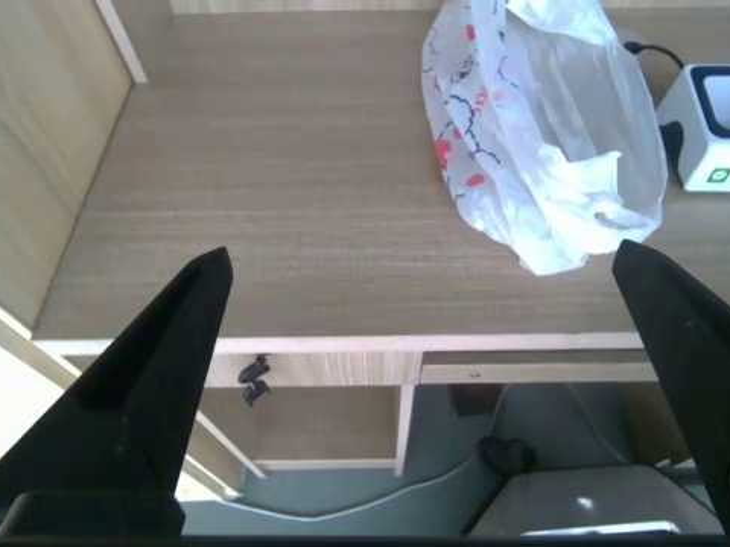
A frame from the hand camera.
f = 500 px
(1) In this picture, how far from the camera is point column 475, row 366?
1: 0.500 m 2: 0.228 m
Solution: 1
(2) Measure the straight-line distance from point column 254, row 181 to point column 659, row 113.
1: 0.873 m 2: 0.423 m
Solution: 2
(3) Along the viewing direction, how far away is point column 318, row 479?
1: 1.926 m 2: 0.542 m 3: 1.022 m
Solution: 3
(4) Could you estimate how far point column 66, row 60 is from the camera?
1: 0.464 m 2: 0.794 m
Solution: 1
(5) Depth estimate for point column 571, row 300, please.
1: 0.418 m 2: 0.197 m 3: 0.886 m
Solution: 1
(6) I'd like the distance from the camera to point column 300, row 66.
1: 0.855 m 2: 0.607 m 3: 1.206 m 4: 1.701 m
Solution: 2
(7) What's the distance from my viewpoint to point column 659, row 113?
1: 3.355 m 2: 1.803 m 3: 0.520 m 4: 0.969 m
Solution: 3
